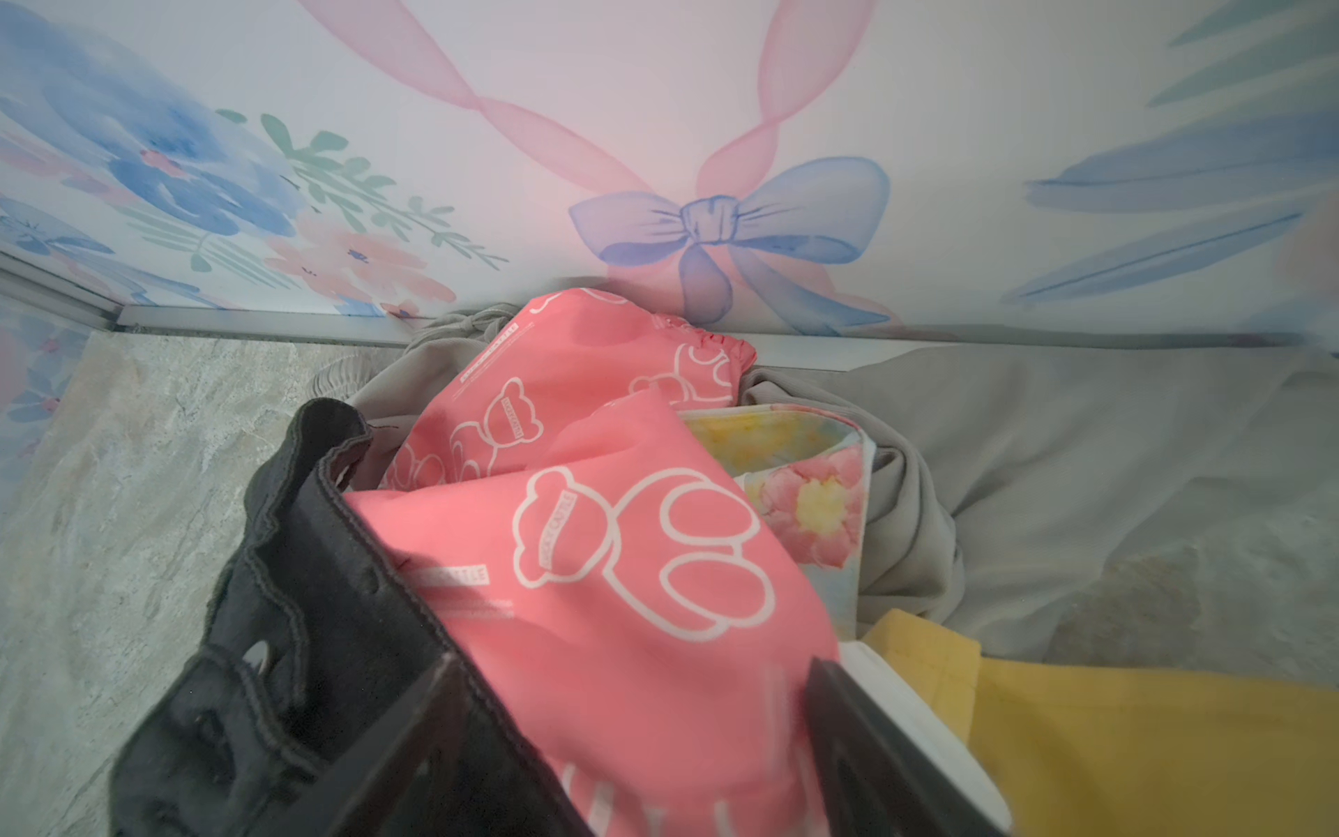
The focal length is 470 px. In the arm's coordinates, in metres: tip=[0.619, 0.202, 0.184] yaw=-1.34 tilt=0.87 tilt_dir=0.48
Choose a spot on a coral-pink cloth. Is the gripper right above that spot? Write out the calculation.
Coral-pink cloth: pixel (602, 570)
Going straight down, the gripper lands at: (635, 682)
Gap right in the picture: about -0.008 m
Gap up in the picture: about 0.021 m
Picture right, in the arm's axes = (cos(yaw), sin(yaw)) = (cos(-1.34), sin(-1.34)) = (0.229, -0.973)
Picture up, in the arm's axes = (-sin(yaw), cos(yaw)) = (0.973, 0.229)
Move = gap right * picture right + gap up * picture up = -0.008 * (0.229, -0.973) + 0.021 * (0.973, 0.229) = (0.019, 0.013) m
Target = tip + move = (0.619, 0.202) + (0.019, 0.013) = (0.638, 0.215) m
Length of the move = sqrt(0.019^2 + 0.013^2) = 0.023 m
Lined up (within 0.02 m)? 0.023 >= 0.02, so no
